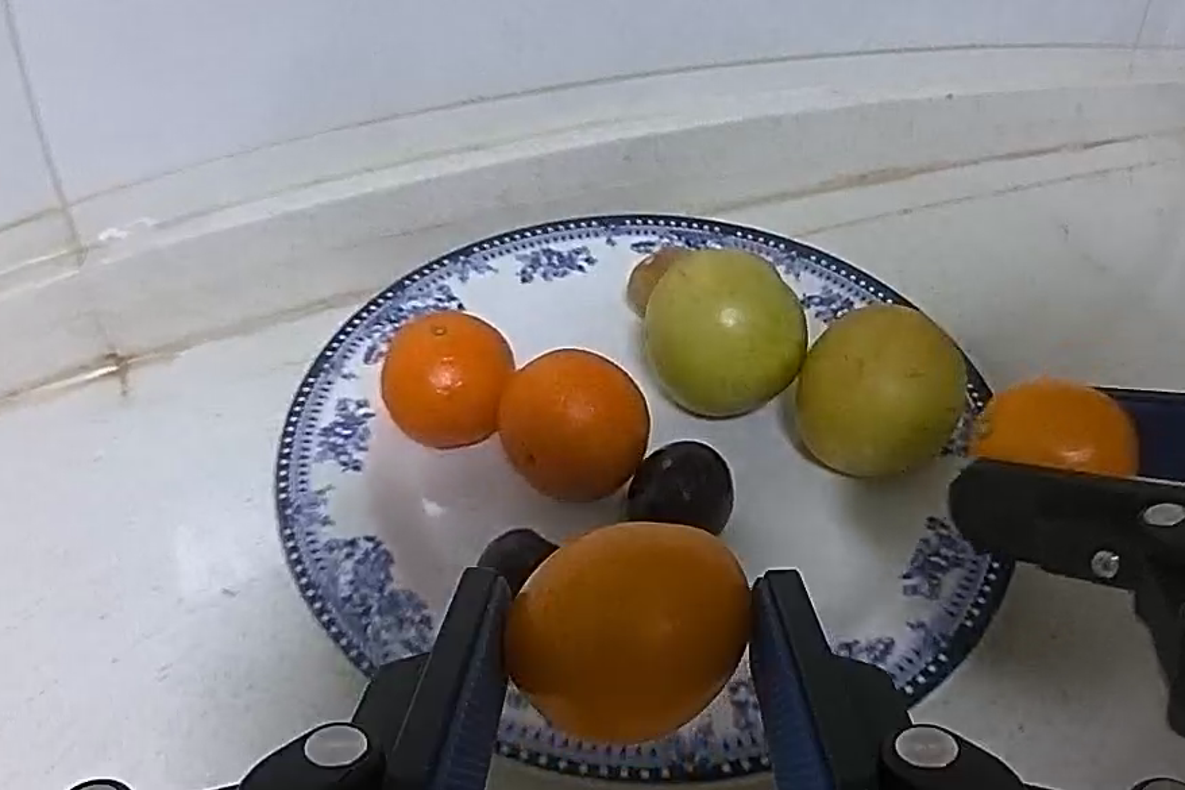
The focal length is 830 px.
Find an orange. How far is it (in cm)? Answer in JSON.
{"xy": [626, 631], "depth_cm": 10.3}
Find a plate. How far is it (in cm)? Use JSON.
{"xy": [379, 515], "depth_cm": 21.7}
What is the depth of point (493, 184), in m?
0.301
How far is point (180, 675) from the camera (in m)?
0.183
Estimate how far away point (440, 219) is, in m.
0.299
